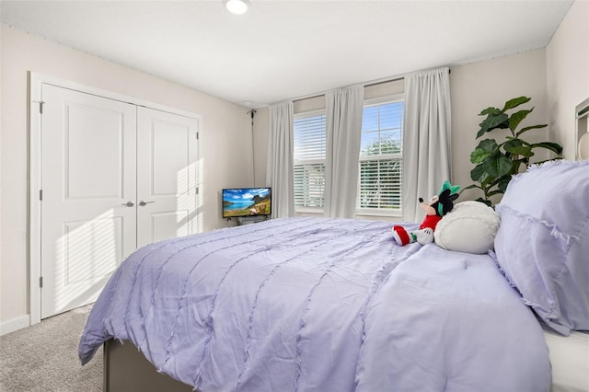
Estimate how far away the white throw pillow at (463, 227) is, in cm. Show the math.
Edges: (435, 227), (498, 227)
True size ≈ 29.2 cm
Size in pixels = 498 − 435 = 63 px
Focal length ≈ 280 px
Depth = focal length × true size ÷ size in pixels = 280 × 29.2 ÷ 63 = 129.8 cm
